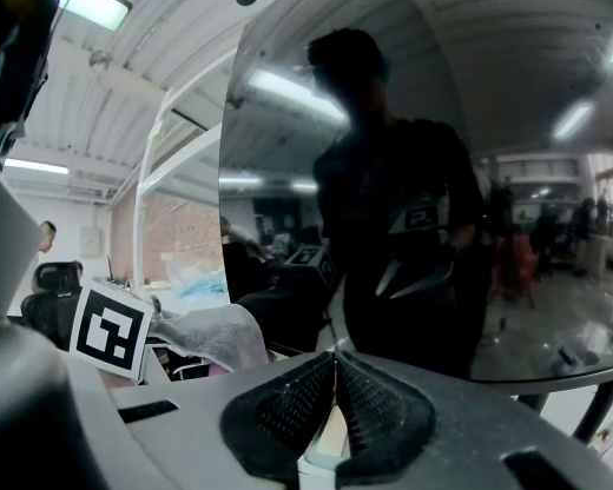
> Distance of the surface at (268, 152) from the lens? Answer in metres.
Approx. 0.199 metres
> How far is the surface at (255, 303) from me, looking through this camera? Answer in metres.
Approx. 0.220 metres
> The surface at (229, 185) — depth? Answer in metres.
Approx. 0.249 metres
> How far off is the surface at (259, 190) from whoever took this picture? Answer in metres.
Approx. 0.209 metres
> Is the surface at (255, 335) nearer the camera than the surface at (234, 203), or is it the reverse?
The surface at (255, 335)
